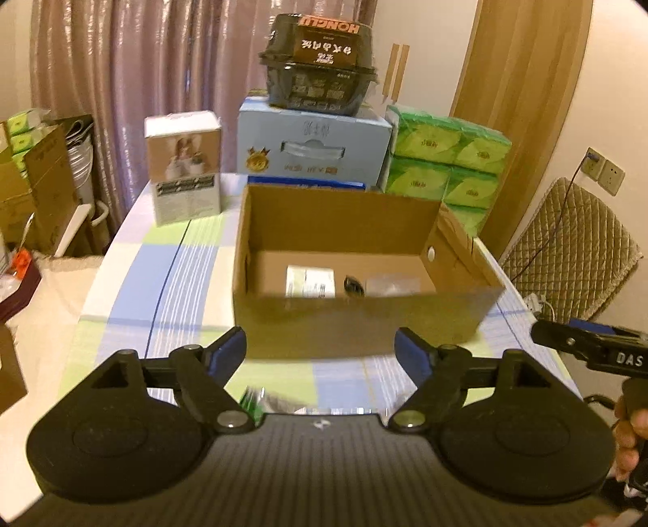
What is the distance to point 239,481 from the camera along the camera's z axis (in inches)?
1.66

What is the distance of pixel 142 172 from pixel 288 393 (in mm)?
1616

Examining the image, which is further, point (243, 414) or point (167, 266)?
point (167, 266)

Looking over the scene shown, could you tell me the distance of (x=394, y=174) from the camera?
0.573m

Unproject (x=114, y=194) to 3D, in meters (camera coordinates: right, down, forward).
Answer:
(-1.206, -0.379, 1.436)

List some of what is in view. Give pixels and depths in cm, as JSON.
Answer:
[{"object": "small white-and-tan box", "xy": [184, 166], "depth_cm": 49.2}, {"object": "white labelled packet", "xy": [309, 280], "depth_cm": 47.0}, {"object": "green-and-white scrap", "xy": [253, 399], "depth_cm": 29.0}, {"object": "dark plastic tub", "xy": [319, 65], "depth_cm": 42.8}, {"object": "blue carton", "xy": [312, 146], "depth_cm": 52.9}, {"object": "checked tablecloth", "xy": [170, 292], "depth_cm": 43.2}]

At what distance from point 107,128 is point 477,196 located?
5.511 feet

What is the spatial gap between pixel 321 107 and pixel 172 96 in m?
1.190

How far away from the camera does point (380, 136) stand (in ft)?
1.735

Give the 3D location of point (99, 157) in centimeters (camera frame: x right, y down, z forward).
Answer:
(-120.9, -56.0, 125.2)

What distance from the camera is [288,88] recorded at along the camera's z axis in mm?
464

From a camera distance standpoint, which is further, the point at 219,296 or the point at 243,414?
the point at 219,296

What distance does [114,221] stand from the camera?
5.010ft

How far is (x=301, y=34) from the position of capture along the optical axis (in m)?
0.395

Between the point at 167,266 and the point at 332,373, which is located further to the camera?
the point at 167,266

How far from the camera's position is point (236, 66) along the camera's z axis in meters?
1.216

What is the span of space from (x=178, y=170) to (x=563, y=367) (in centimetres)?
81.8

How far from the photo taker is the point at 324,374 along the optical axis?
380 mm
